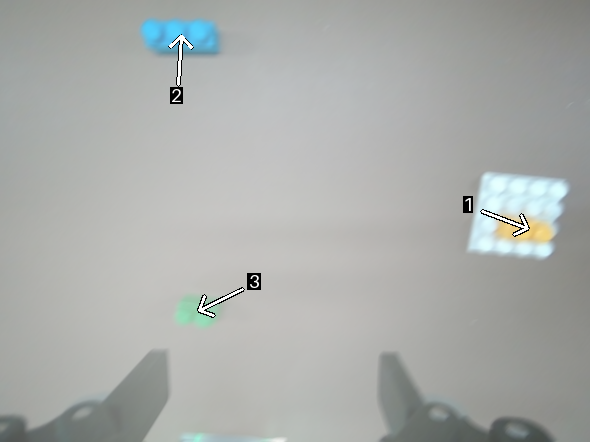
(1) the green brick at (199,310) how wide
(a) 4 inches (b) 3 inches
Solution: b
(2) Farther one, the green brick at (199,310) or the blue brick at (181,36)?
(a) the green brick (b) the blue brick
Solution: a
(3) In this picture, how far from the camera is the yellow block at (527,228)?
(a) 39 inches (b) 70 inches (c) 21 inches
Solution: c
